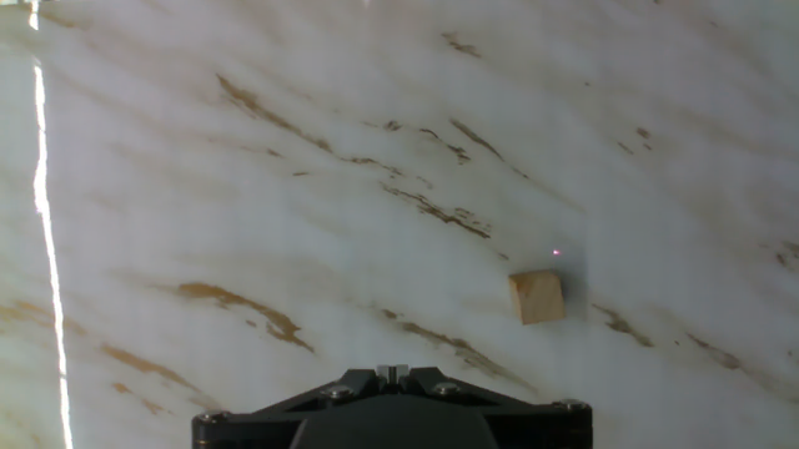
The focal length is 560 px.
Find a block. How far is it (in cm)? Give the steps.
Location: (537, 297)
Edges: (512, 300), (563, 292)
Size in the image = √((563 − 512)² + (300 − 292)²) = 52 px
True size ≈ 3.5 cm
Distance = focal length × true size / size in the image = 560 × 3.5 / 52 = 37.7 cm
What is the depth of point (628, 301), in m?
0.425
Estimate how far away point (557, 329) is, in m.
0.425
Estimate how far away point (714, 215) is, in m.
0.422
